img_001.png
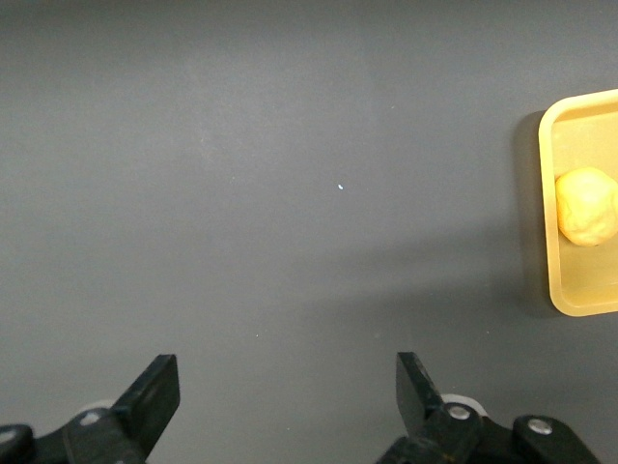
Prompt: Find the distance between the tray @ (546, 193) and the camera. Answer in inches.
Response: 17.3in.

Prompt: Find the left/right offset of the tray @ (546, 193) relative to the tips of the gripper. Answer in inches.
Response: 11.3in to the right.

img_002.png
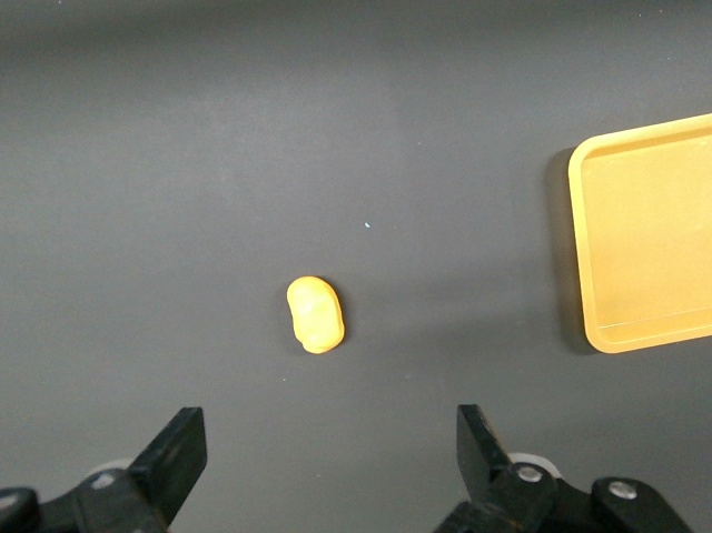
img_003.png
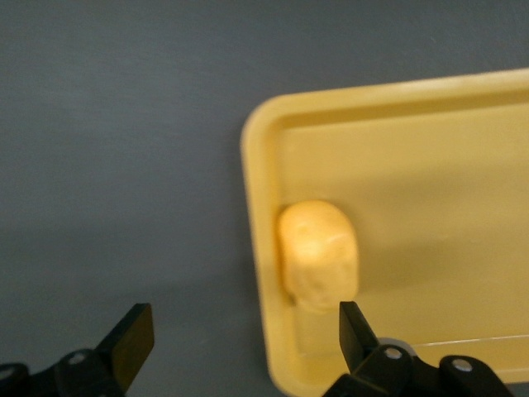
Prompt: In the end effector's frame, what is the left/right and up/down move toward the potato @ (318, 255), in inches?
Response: 1.9in to the right / 0.7in up.

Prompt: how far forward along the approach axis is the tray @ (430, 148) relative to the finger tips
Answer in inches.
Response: 4.2in.

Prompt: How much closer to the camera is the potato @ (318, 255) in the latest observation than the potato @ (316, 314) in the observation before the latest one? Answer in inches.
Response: 10.3in.

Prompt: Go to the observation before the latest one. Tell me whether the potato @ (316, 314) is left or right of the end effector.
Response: Left.

